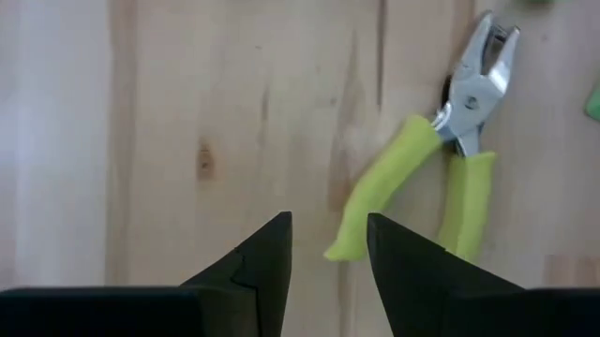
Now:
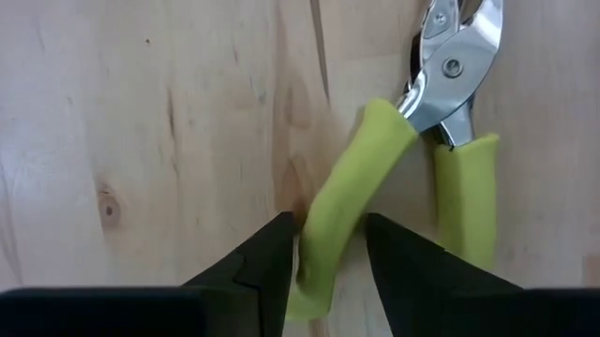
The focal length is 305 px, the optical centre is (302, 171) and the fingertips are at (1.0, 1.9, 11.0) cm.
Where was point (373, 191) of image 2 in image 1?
[403, 181]
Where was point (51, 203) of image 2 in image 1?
[163, 152]
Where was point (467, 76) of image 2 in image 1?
[480, 109]
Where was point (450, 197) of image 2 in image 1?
[455, 194]
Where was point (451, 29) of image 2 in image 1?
[473, 76]
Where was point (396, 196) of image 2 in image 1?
[418, 187]
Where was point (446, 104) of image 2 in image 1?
[463, 126]
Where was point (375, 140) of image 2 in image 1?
[412, 142]
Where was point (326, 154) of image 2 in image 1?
[372, 150]
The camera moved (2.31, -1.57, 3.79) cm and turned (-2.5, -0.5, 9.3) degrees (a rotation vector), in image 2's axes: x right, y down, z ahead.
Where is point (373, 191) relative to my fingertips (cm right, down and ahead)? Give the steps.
In image 1: (403, 181)
Lens distortion: small
Corrected for the turn = (403, 181) rotated by (2.5, 0.5, -9.3) degrees = (405, 151)
Parallax in y = 151 - 191 = -40 px
Pixels from centre = 151 - 171 = -20 px
Depth = (focal length * move down - pixels from centre * move ahead) / parallax = (305 * (-1.57) - (-20) * 3.79) / (-40) = (-478.85 - (-75.8)) / (-40) = -403.05 / (-40) = 10.1 cm
Right of the camera = (x - centre x) * depth / focal length = (373 - 302) * 10.1 / 305 = 2.4 cm
Down from the camera = (y - centre y) * depth / focal length = (191 - 171) * 10.1 / 305 = 0.7 cm
Offset = (right, down, depth) - fingertips = (2.4, 0.7, 10.1) - (1.0, 1.9, 11.0) = (1.4, -1.2, -0.9) cm
Between the fingers? maybe
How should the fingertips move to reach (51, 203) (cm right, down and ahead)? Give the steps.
In image 1: (163, 152)
Lens distortion: small
Corrected for the turn = (163, 152) rotated by (2.5, 0.5, -9.3) degrees = (164, 161)
Parallax in x = 164 - 51 = 113 px
Pixels from centre = 164 - 302 = -138 px
Depth = (focal length * move right - pixels from centre * move ahead) / parallax = (305 * 2.31 - (-138) * 3.79) / 113 = (704.55 - (-523.02)) / 113 = 1227.57 / 113 = 10.9 cm
Right of the camera = (x - centre x) * depth / focal length = (51 - 302) * 10.9 / 305 = -9.0 cm
Down from the camera = (y - centre y) * depth / focal length = (203 - 171) * 10.9 / 305 = 1.1 cm
Offset = (right, down, depth) - fingertips = (-9.0, 1.1, 10.9) - (1.0, 1.9, 11.0) = (-10.0, -0.8, -0.1) cm
Between the fingers? no
